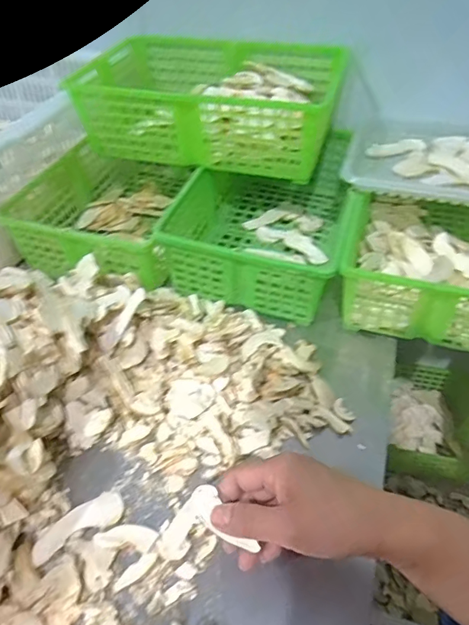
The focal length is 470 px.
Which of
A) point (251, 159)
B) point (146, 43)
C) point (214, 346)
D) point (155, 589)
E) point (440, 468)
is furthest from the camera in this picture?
point (440, 468)

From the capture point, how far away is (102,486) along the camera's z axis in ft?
1.459

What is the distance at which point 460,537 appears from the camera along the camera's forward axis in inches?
12.30

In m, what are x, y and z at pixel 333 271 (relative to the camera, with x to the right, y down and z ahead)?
(0.107, -0.044, 0.508)

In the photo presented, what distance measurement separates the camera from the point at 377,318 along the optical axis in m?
0.550

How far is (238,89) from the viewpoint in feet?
2.254

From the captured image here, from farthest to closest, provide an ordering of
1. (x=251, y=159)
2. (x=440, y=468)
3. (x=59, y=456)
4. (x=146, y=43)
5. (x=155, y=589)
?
(x=440, y=468)
(x=146, y=43)
(x=251, y=159)
(x=59, y=456)
(x=155, y=589)

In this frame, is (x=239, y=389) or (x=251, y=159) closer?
(x=239, y=389)

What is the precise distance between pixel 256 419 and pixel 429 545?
0.675 feet

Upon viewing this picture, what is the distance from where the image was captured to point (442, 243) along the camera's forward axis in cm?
61.2

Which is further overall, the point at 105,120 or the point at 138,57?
the point at 138,57

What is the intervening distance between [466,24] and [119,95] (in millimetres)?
441

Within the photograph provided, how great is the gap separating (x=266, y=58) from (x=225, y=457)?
58.6 cm

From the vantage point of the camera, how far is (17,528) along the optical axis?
15.89 inches

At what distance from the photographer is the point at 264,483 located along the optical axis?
1.193 feet

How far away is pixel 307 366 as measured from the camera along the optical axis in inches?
20.85

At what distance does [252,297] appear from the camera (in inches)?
22.56

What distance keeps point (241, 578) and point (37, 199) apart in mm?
537

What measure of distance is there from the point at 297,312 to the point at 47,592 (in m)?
0.369

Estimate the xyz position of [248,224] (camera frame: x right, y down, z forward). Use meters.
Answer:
(0.021, -0.135, 0.718)

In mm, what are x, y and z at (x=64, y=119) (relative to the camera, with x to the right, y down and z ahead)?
(-269, -306, 744)

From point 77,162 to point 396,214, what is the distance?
1.599ft

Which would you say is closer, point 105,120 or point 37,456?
point 37,456
